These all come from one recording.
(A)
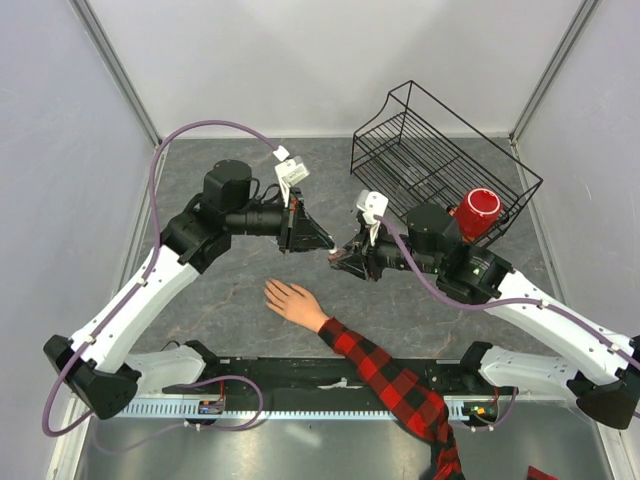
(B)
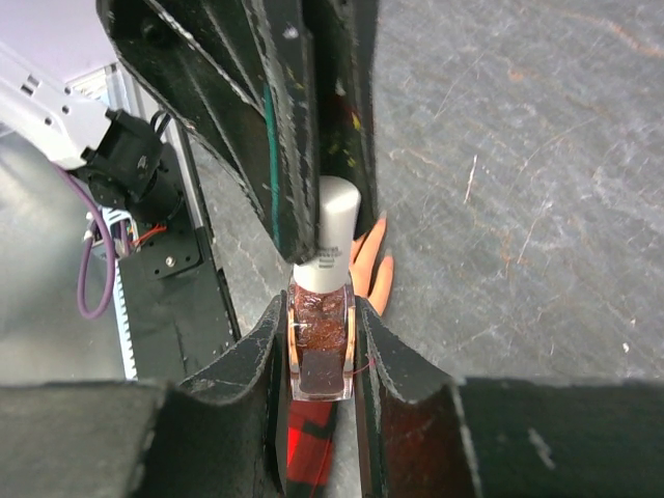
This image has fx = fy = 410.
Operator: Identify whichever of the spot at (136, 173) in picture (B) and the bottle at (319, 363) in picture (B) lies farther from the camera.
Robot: the spot at (136, 173) in picture (B)
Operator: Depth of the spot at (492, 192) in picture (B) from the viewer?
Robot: Estimated at 0.465 metres.
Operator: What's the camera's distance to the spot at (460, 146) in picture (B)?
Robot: The spot at (460, 146) in picture (B) sits about 0.496 metres away.
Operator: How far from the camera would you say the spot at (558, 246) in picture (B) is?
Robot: The camera is 0.429 metres from the spot at (558, 246) in picture (B).
